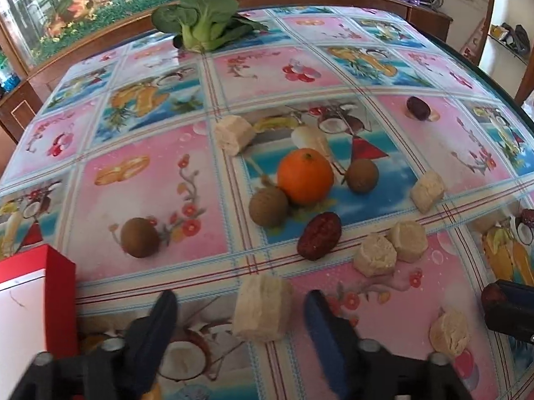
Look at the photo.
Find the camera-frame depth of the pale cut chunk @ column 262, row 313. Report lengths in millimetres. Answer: It's roughly 104 mm from the lens.
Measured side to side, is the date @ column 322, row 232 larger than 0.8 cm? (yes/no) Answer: yes
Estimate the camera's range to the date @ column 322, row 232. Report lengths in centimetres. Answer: Estimated at 12.7 cm.
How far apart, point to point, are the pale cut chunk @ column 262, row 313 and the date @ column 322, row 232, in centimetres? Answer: Estimated: 5.2 cm.
